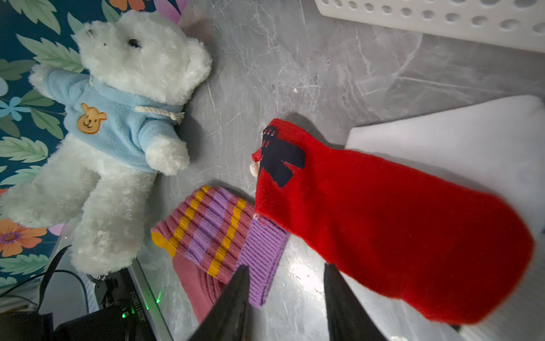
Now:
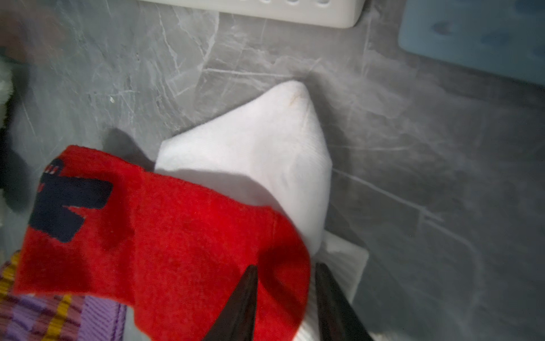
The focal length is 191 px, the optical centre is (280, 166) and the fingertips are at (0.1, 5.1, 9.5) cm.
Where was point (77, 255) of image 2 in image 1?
[286, 199]
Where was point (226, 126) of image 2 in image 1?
[429, 124]
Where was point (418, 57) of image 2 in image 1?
out of view
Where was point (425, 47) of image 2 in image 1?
out of view
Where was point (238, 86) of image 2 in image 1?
[435, 94]
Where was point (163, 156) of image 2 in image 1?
[355, 139]
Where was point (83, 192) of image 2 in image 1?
[292, 154]
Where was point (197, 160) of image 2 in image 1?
[395, 147]
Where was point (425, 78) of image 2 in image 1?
out of view
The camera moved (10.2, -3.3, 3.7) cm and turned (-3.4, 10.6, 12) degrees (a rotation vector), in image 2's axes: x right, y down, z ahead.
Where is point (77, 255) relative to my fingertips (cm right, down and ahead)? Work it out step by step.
In image 1: (286, 199)
Lens distortion: small
Corrected for the turn = (286, 199) rotated by (3.4, -10.6, -12) degrees = (256, 189)
Disparity in x = 256 − 77 = 179 px
Pixels from centre = 256 − 280 = -24 px
Depth = (focal length × move right − pixels from centre × move ahead) ÷ disparity = (191 × 10.2 − (-24) × 3.7) ÷ 179 = (1948.2 − (-88.8)) ÷ 179 = 2037 ÷ 179 = 11.4 cm
Right of the camera ≈ -12.2 cm
Down from the camera ≈ 5.0 cm
Offset = (right, down, depth) − fingertips = (-12.2, 5.0, 11.4) − (0.1, 5.1, 9.5) = (-12.3, -0.1, 1.9) cm
Between the fingers? no
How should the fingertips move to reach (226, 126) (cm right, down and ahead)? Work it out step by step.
In image 1: (429, 124)
Lens distortion: small
Corrected for the turn = (429, 124) rotated by (3.4, -10.6, -12) degrees = (370, 93)
Disparity in x = 370 − 226 = 144 px
Pixels from centre = 370 − 280 = 90 px
Depth = (focal length × move right − pixels from centre × move ahead) ÷ disparity = (191 × 10.2 − 90 × 3.7) ÷ 144 = (1948.2 − 333) ÷ 144 = 1615.2 ÷ 144 = 11.2 cm
Right of the camera = (x − centre x) × depth ÷ focal length = (226 − 280) × 11.2 ÷ 191 = -3.2 cm
Down from the camera = (y − centre y) × depth ÷ focal length = (126 − 166) × 11.2 ÷ 191 = -2.3 cm
Offset = (right, down, depth) − fingertips = (-3.2, -2.3, 11.2) − (0.1, 5.1, 9.5) = (-3.3, -7.4, 1.7) cm
Between the fingers? no
